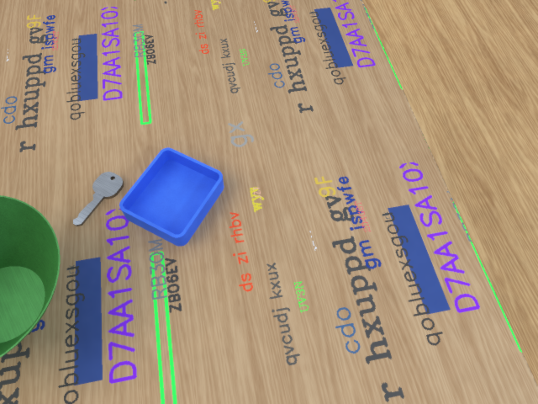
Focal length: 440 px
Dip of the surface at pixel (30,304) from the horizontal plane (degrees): 0°
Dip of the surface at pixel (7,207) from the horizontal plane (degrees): 64°
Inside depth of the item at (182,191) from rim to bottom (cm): 1.5 cm
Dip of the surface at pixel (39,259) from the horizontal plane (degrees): 59°
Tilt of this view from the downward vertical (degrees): 29°
